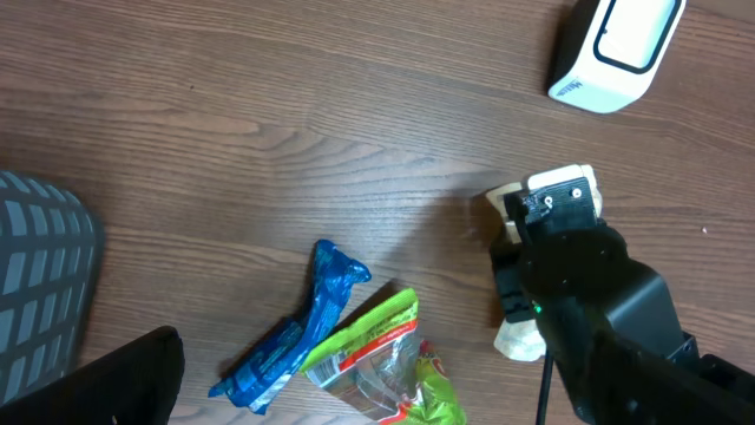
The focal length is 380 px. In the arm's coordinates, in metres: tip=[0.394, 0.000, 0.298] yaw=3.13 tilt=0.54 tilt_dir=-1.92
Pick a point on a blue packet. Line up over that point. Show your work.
Blue packet: pixel (255, 381)
Spot straight below the gripper: (321, 262)
Offset right in the image ≈ -0.058 m
Offset up in the image ≈ -0.107 m
Image right, in the arm's axes = (cos(yaw), sin(yaw)) = (cos(3.13), sin(3.13)) = (-1.000, 0.012)
Image up, in the arm's axes = (-sin(yaw), cos(yaw)) = (-0.012, -1.000)
Move = offset right × image right + offset up × image up = -0.058 × (-1.000, 0.012) + (-0.107) × (-0.012, -1.000) = (0.059, 0.106) m
New position = tip + move = (0.394, 0.000) + (0.059, 0.106) = (0.453, 0.106) m
Distance to move = √(0.059² + 0.106²) = 0.121 m
Lined up before moving (within 0.02 m)? 0.121 ≥ 0.02, so no
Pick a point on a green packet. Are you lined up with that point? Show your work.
Green packet: pixel (373, 365)
Spot straight below the gripper: (321, 262)
Offset right in the image ≈ 0.047 m
Offset up in the image ≈ -0.091 m
Image right, in the arm's axes = (cos(yaw), sin(yaw)) = (cos(3.13), sin(3.13)) = (-1.000, 0.012)
Image up, in the arm's axes = (-sin(yaw), cos(yaw)) = (-0.012, -1.000)
Move = offset right × image right + offset up × image up = 0.047 × (-1.000, 0.012) + (-0.091) × (-0.012, -1.000) = (-0.046, 0.092) m
New position = tip + move = (0.394, 0.000) + (-0.046, 0.092) = (0.348, 0.092) m
Distance to move = √((-0.046)² + 0.092²) = 0.103 m
Lined up (within 0.02 m)? 0.103 ≥ 0.02, so no
